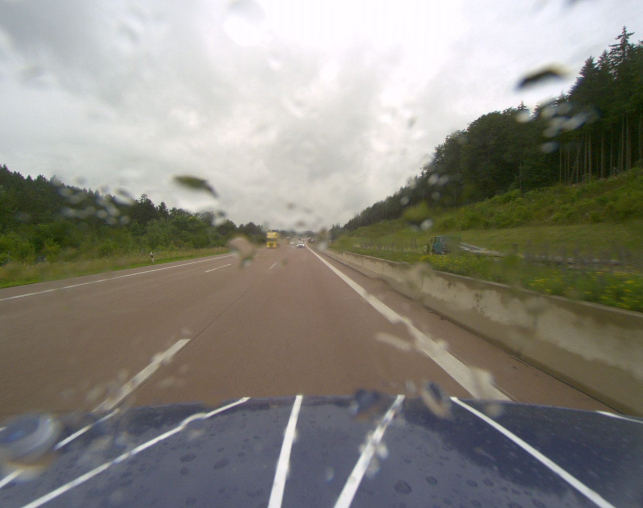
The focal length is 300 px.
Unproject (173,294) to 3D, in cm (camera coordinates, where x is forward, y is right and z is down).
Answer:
(1001, -514, 137)

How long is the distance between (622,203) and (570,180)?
35947 mm

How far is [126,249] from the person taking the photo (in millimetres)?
45286

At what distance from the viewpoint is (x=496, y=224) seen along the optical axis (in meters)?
53.8

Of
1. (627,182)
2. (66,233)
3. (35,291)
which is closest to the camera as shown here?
(35,291)

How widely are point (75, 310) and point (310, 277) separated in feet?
28.6

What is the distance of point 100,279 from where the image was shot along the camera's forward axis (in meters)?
14.8

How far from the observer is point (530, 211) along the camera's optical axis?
47765 mm

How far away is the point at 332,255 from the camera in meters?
27.8

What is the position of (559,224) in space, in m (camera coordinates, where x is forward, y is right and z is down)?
(40.31, 29.66, -3.72)

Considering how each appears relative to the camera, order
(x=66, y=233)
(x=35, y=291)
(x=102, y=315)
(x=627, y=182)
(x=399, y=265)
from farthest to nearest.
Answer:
(x=627, y=182)
(x=66, y=233)
(x=35, y=291)
(x=399, y=265)
(x=102, y=315)

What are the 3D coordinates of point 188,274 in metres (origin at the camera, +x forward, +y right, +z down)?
(16.03, -7.36, 1.13)

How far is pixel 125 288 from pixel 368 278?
384 inches

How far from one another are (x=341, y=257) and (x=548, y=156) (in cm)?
6781

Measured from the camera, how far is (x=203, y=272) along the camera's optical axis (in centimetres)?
1706

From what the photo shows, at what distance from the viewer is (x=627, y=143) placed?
5197cm

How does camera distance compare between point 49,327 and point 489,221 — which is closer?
point 49,327

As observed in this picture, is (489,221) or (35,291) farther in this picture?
(489,221)

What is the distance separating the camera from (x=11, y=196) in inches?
2873

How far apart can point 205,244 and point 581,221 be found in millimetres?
72365

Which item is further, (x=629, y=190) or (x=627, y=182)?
(x=627, y=182)

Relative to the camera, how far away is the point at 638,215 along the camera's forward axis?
102 ft

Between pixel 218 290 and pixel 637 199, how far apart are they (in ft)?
128
